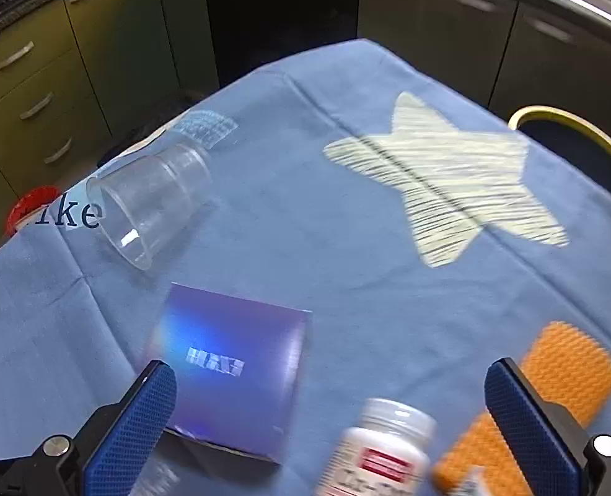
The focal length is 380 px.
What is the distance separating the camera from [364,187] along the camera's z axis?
300mm

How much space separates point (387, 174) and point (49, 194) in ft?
4.045

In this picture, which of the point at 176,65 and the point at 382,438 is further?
the point at 176,65

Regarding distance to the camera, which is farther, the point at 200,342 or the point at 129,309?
the point at 129,309

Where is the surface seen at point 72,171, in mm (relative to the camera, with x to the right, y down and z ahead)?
(-922, -309, 1287)

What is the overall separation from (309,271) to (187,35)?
4.660 ft

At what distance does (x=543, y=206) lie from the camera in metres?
0.290

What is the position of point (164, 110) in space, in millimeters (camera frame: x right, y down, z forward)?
(-638, -620, 1559)

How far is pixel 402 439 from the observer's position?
0.151m

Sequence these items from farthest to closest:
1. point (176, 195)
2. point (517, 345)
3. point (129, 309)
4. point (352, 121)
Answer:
point (352, 121) → point (176, 195) → point (129, 309) → point (517, 345)

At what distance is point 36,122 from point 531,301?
1456 millimetres

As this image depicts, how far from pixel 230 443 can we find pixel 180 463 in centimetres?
6.5

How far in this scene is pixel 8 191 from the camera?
105.5 centimetres

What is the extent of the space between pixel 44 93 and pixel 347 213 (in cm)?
129.6

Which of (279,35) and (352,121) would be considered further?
(279,35)

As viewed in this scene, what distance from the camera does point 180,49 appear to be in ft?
4.492

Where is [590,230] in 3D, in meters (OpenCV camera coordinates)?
(0.255, -0.018, 0.273)

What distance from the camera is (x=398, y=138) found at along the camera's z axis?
0.338 meters

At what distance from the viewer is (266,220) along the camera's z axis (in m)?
0.282

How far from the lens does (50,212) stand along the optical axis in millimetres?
263

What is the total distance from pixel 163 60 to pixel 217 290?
1514mm

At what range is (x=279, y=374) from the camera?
162 millimetres

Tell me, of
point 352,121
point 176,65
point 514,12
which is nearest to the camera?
point 352,121
